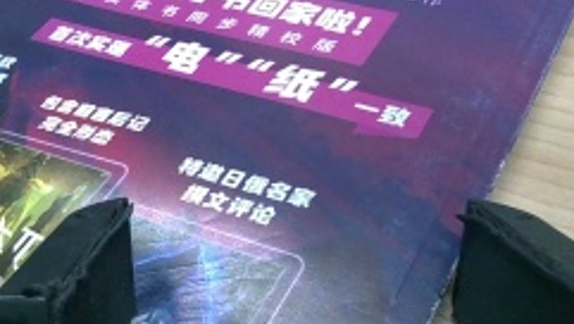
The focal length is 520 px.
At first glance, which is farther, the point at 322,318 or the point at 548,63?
the point at 548,63

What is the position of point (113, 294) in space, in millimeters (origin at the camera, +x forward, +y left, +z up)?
(78, 27, -21)

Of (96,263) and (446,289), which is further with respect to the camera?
(446,289)

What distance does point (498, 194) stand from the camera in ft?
0.391

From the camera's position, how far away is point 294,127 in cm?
12.4

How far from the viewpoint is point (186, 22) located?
149mm

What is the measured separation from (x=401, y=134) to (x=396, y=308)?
0.137ft

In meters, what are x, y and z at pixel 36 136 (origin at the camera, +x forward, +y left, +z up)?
(0.127, 0.063, 0.006)

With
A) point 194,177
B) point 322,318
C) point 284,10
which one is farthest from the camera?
point 284,10

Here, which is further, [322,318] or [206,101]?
[206,101]

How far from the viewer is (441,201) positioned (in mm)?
111

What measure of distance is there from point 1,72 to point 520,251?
0.450ft

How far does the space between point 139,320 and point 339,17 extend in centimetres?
9.5

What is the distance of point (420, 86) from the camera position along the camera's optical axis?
0.426 ft

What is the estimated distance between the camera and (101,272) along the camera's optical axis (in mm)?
74

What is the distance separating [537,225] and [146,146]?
0.277ft

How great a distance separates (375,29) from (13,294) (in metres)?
0.112

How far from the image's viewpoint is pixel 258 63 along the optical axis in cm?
13.8

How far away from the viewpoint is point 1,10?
15.7cm

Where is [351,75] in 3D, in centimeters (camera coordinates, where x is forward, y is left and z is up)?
(13.3, -1.6, 2.2)

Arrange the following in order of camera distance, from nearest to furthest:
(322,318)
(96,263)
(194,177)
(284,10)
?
(96,263)
(322,318)
(194,177)
(284,10)

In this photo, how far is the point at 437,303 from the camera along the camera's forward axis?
0.323ft

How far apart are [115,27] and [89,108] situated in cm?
3.1
